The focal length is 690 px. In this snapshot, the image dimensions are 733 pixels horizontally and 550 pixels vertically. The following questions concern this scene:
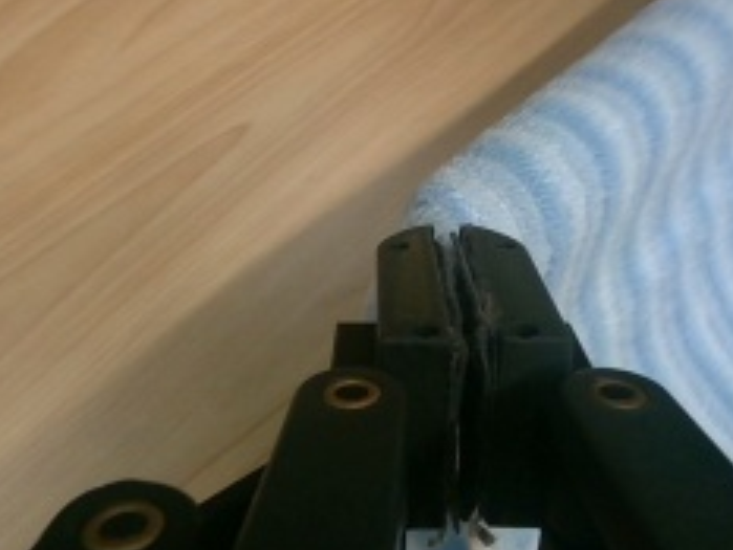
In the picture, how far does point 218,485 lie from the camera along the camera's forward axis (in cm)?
17.2

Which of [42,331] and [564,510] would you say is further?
[42,331]

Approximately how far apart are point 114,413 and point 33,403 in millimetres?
20

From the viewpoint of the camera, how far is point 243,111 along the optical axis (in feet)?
0.701

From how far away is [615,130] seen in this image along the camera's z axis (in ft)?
0.604

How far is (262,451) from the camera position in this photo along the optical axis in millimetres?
177

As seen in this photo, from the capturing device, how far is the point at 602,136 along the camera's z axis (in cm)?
18.2

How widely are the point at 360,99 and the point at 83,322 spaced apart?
0.109 m

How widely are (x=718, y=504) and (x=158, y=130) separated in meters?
0.187

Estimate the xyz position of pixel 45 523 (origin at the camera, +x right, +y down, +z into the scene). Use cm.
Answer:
(-7.6, 5.9, 16.3)

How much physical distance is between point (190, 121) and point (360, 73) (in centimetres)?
5.8

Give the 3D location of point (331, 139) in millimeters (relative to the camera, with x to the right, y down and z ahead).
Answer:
(-11, -43, 215)

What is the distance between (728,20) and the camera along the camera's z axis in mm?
176

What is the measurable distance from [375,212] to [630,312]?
0.082 m

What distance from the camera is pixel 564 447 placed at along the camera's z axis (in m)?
0.073

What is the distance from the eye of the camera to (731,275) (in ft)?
0.709

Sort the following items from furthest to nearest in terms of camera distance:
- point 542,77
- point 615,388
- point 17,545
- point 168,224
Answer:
point 542,77, point 168,224, point 17,545, point 615,388

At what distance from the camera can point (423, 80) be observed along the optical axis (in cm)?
22.8

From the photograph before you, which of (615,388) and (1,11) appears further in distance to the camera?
(1,11)

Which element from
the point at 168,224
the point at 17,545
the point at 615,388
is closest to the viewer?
the point at 615,388

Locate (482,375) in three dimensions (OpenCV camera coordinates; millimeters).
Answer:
(14, 12, 84)

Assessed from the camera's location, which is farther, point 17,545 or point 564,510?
point 17,545

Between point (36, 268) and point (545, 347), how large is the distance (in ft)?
0.500
